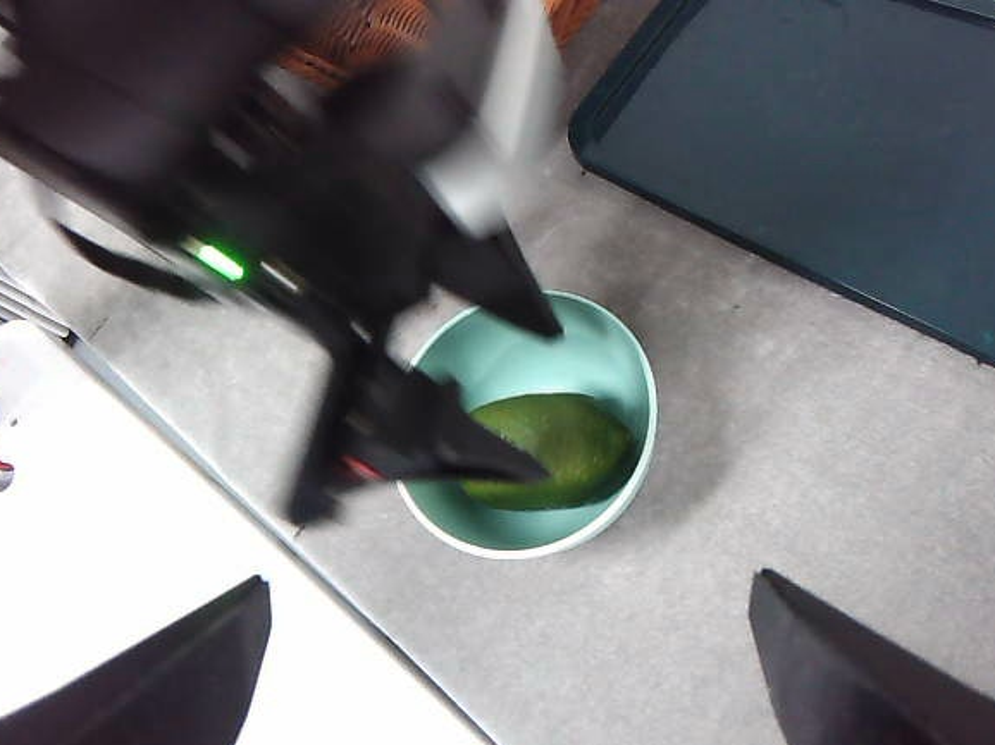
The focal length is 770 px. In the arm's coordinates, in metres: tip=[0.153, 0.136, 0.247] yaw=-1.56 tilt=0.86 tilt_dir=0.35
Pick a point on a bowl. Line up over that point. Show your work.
Bowl: at (610, 370)
Where the gripper would land: (713, 698)
Error right in the picture ~ -0.028 m
Error up in the picture ~ 0.141 m
Picture right, in the arm's axes = (cos(yaw), sin(yaw)) = (cos(-1.56), sin(-1.56)) = (0.011, -1.000)
Picture up, in the arm's axes = (-sin(yaw), cos(yaw)) = (1.000, 0.011)
Move = error right * picture right + error up * picture up = -0.028 * (0.011, -1.000) + 0.141 * (1.000, 0.011) = (0.141, 0.030) m
Target = tip + move = (0.153, 0.136) + (0.141, 0.030) = (0.294, 0.166) m
Length of the move = sqrt(0.141**2 + 0.030**2) = 0.144 m
Lined up to begin with (within 0.02 m)? 0.144 >= 0.02, so no
